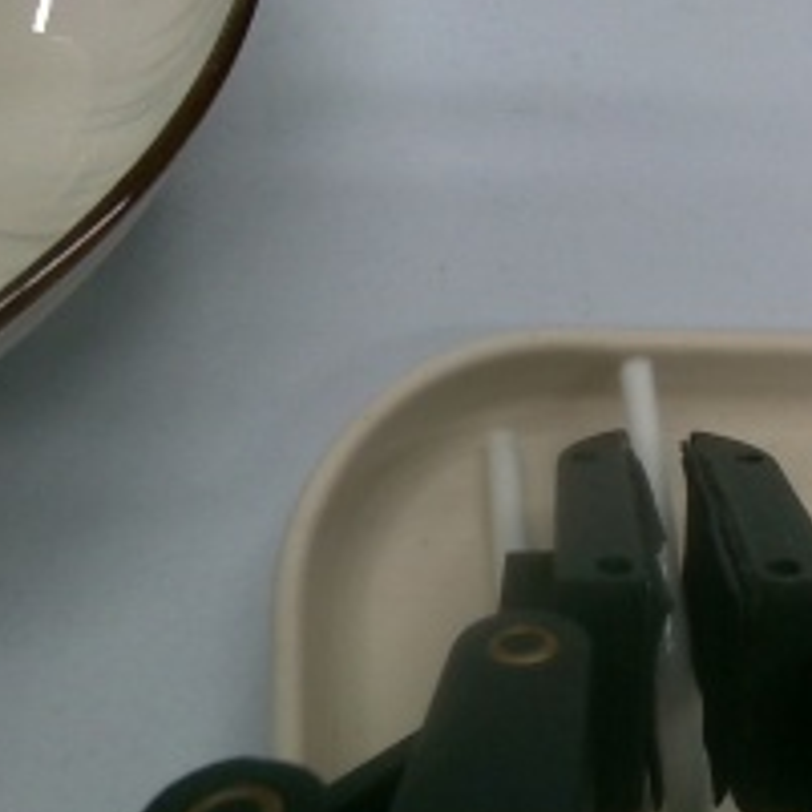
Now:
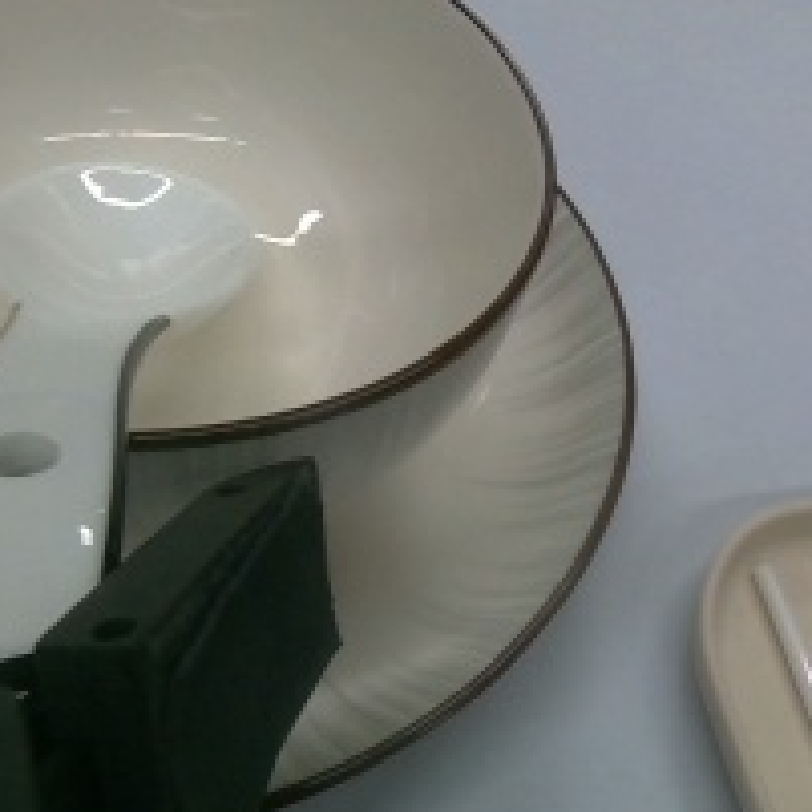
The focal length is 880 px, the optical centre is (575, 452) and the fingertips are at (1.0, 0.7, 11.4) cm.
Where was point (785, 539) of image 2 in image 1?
[554, 398]
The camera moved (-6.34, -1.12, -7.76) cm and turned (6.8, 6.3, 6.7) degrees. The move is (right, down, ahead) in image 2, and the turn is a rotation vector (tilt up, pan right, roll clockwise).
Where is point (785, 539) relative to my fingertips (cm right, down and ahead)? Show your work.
In image 1: (554, 398)
Lens distortion: small
Corrected for the turn = (554, 398) rotated by (-6.8, -6.3, -6.7) degrees = (457, 511)
Disparity in x = 457 - 785 = -328 px
Pixels from centre = 457 - 575 = -118 px
Depth = (focal length * move right - pixels from centre * move ahead) / disparity = (880 * (-6.34) - (-118) * (-7.76)) / (-328) = (-5579.2 - 915.68) / (-328) = -6494.88 / (-328) = 19.8 cm
Right of the camera = (x - centre x) * depth / focal length = (785 - 575) * 19.8 / 880 = 4.7 cm
Down from the camera = (y - centre y) * depth / focal length = (539 - 452) * 19.8 / 880 = 2.0 cm
Offset = (right, down, depth) - fingertips = (4.7, 2.0, 19.8) - (1.0, 0.7, 11.4) = (3.7, 1.3, 8.4) cm
Between the fingers? no
